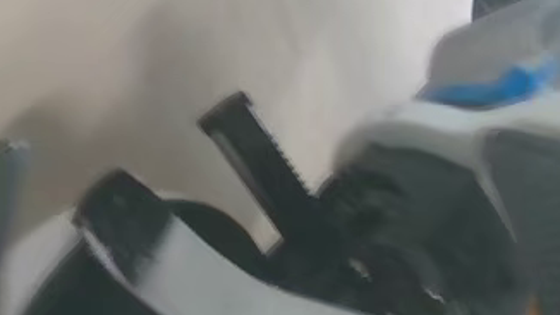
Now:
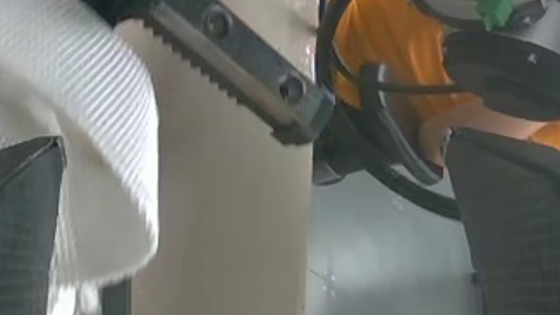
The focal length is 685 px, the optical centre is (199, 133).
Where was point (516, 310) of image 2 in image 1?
on the gripper
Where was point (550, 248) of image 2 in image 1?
on the gripper
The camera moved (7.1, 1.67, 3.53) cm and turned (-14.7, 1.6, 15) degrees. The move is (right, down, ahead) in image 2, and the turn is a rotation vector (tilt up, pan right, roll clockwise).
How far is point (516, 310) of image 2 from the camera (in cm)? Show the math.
In image 1: it moves with the camera, so can't triangulate
Estimated depth ≈ 8.2 cm
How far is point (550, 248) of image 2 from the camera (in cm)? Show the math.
In image 1: it moves with the camera, so can't triangulate
Estimated depth ≈ 7.4 cm
